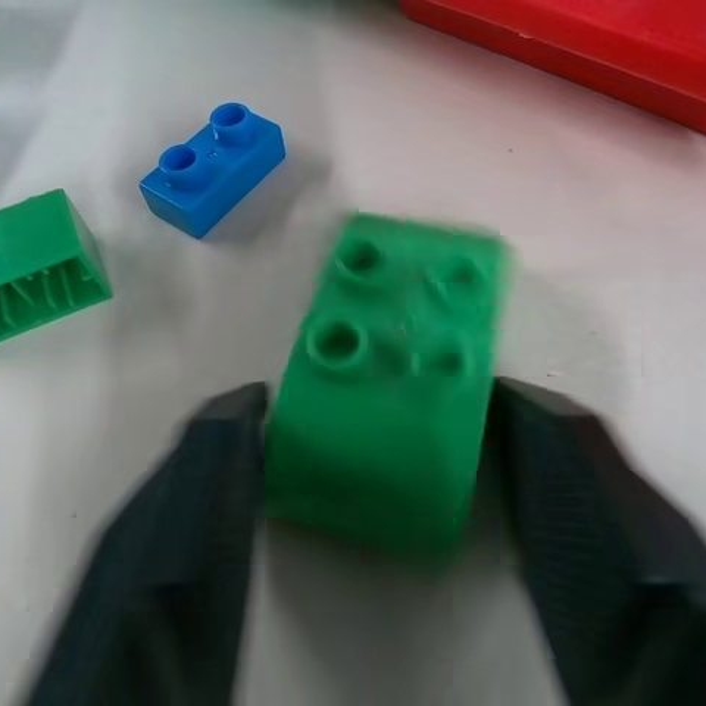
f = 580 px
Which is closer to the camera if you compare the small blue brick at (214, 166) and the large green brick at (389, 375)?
The large green brick.
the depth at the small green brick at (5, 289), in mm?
120 mm.
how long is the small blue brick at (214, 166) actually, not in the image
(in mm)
35 mm.
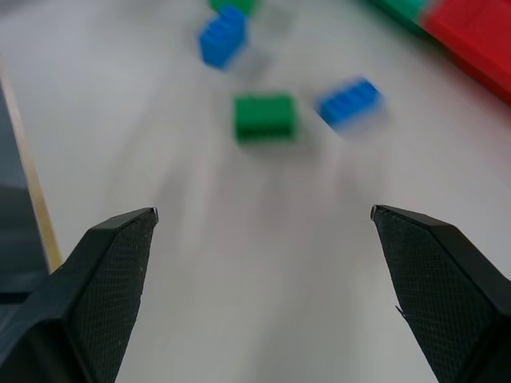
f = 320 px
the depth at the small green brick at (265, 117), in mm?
164 mm.
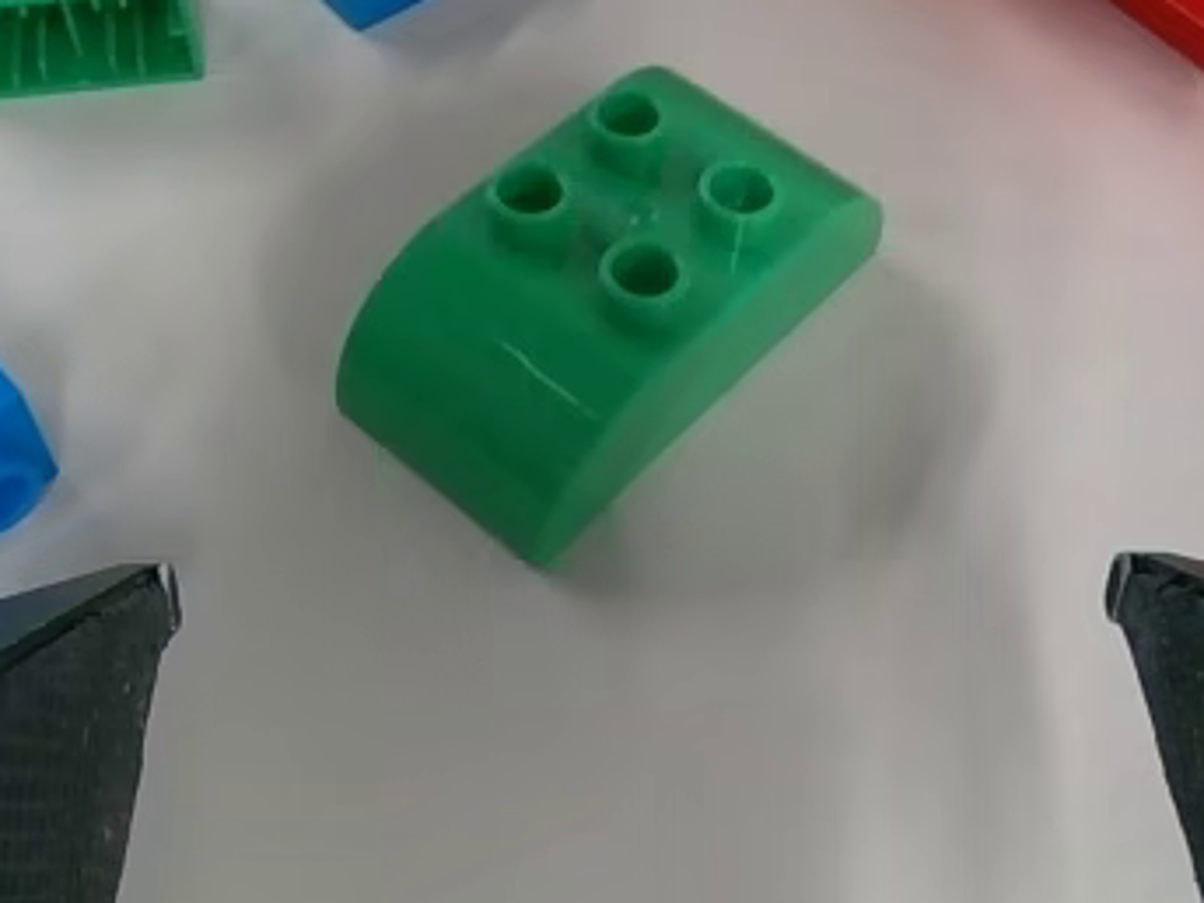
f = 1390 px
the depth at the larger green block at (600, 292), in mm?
148 mm.
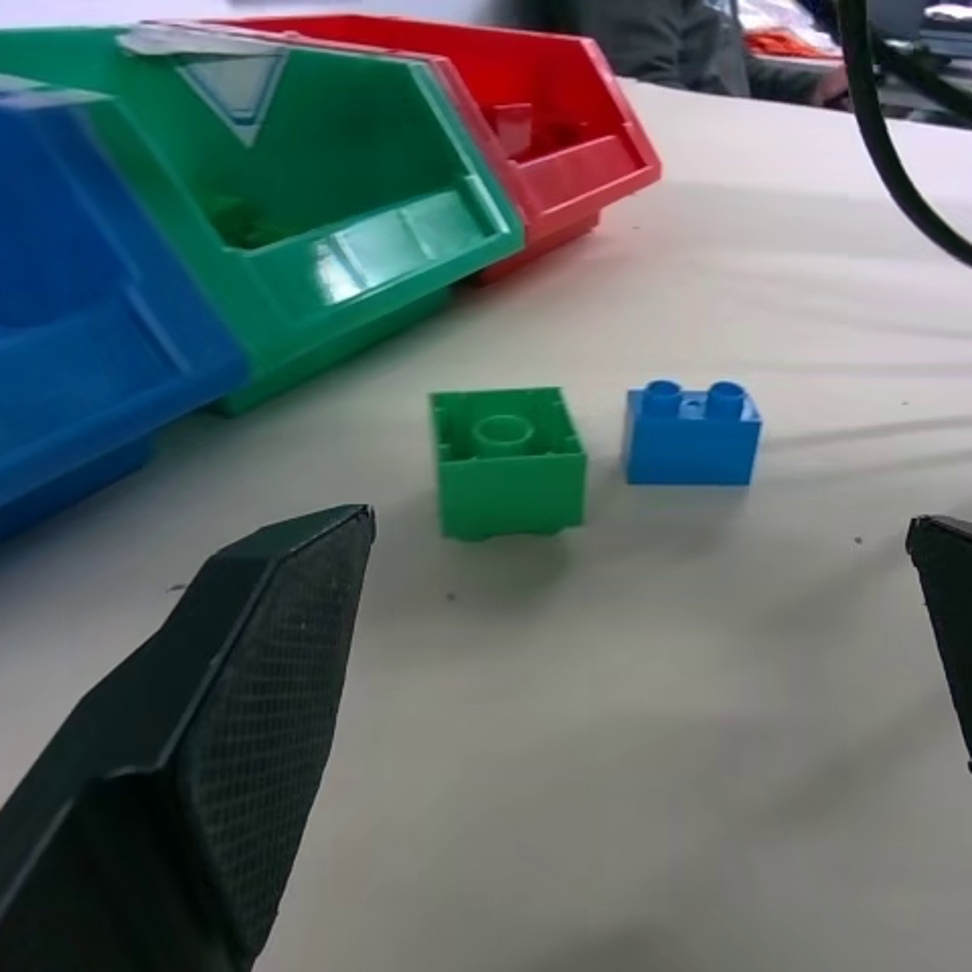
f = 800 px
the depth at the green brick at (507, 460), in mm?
164 mm.
